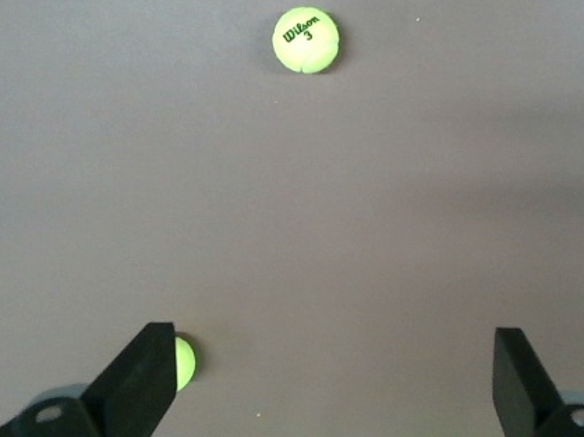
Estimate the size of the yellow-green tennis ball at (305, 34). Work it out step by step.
Physical size ≈ 6.6 cm
Edge pixels: (305, 7), (305, 73)
Apparent size = 73 - 7 = 66 px
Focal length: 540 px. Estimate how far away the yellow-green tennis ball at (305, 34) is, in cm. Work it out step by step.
Depth = focal length * physical size / apparent size = 540 * 6.6 / 66 = 54.0 cm
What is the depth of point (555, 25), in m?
0.597
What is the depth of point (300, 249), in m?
0.649
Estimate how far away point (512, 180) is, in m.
0.630
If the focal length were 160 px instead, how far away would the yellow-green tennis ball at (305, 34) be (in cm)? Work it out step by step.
Depth = focal length * physical size / apparent size = 160 * 6.6 / 66 = 16.0 cm
